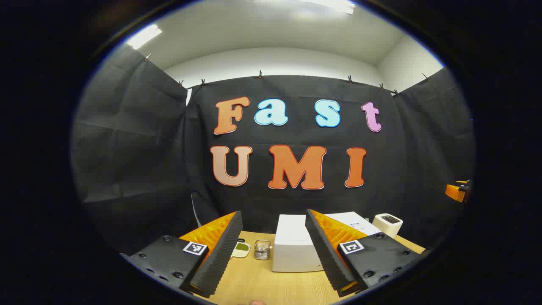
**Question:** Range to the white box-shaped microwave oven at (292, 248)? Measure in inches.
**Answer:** 13.7 in or so.

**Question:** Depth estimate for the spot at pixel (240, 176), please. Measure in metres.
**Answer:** Roughly 0.869 m from the viewpoint.

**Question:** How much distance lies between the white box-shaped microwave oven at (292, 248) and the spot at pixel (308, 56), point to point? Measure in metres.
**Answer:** Best guess: 1.629 m.

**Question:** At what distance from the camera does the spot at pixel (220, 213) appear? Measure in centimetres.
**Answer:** It's roughly 92.3 cm from the lens.

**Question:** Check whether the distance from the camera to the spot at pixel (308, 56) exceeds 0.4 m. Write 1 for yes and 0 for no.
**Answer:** 1

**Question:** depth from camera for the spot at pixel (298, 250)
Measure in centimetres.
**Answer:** Estimated at 34.4 cm.

